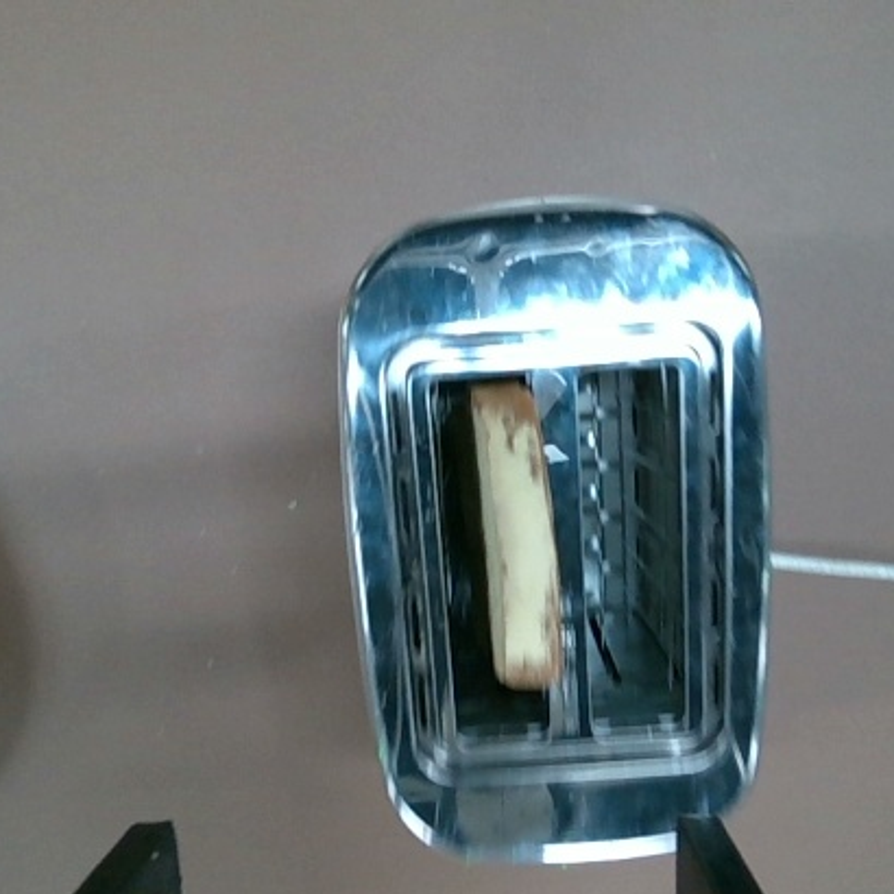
Point to a toaster. -> <572, 794>
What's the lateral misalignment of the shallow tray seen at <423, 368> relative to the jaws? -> I can't answer that: there isn't a shallow tray in the photo.
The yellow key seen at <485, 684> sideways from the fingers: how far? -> No yellow key in view, so I can't say.
